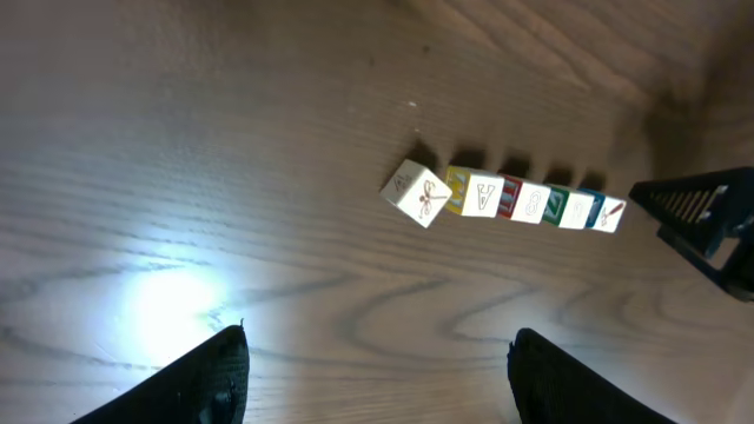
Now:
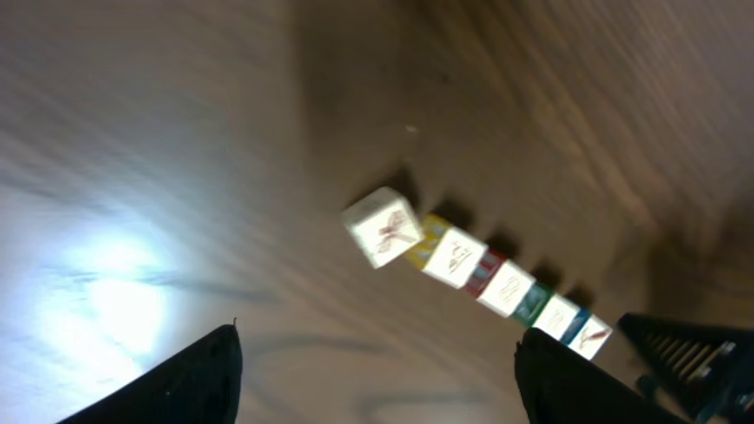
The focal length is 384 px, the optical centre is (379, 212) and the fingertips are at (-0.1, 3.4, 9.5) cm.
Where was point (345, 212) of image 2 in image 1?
[384, 192]
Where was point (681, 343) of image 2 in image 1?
[685, 195]
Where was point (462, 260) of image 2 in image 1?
[489, 195]
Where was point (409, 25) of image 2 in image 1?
[383, 16]
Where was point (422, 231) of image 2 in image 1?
[449, 184]
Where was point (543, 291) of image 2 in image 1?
[561, 193]
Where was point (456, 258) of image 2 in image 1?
[484, 195]
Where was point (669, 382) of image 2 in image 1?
[681, 230]
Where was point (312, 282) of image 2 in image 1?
[376, 252]
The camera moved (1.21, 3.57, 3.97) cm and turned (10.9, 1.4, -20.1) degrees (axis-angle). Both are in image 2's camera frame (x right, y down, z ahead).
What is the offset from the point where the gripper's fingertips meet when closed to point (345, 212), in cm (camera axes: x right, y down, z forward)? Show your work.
In image 1: (384, 192)
Lens distortion: small
Without the rotation = (384, 192) rotated by (-10.9, -1.4, 20.1) degrees = (369, 265)
Parallax in y = 265 - 212 = 53 px
Pixels from centre = 265 - 212 = 53 px
Depth = (focal length · move down - pixels from centre · move ahead) / parallax = (384 · 3.57 - 53 · 3.97) / 53 = (1370.88 - 210.41) / 53 = 1160.47 / 53 = 21.9 cm
Right of the camera = (x - centre x) · depth / focal length = (345 - 379) · 21.9 / 384 = -1.9 cm
Down from the camera = (y - centre y) · depth / focal length = (212 - 212) · 21.9 / 384 = 0.0 cm
Offset = (right, down, depth) - fingertips = (-1.9, 0.0, 21.9) - (-0.1, 3.4, 9.5) = (-1.8, -3.4, 12.4) cm
Between the fingers? no
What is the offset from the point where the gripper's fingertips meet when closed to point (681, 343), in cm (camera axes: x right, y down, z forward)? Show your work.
In image 1: (685, 195)
Lens distortion: small
Without the rotation = (685, 195) rotated by (-10.9, -1.4, 20.1) degrees = (655, 374)
Parallax in y = 374 - 343 = 31 px
Pixels from centre = 374 - 212 = 162 px
Depth = (focal length · move down - pixels from centre · move ahead) / parallax = (384 · 3.57 - 162 · 3.97) / 31 = (1370.88 - 643.14) / 31 = 727.74 / 31 = 23.5 cm
Right of the camera ≈ 18.8 cm
Down from the camera ≈ 8.1 cm
Offset = (right, down, depth) - fingertips = (18.8, 8.1, 23.5) - (-0.1, 3.4, 9.5) = (18.9, 4.7, 14.0) cm
Between the fingers? no
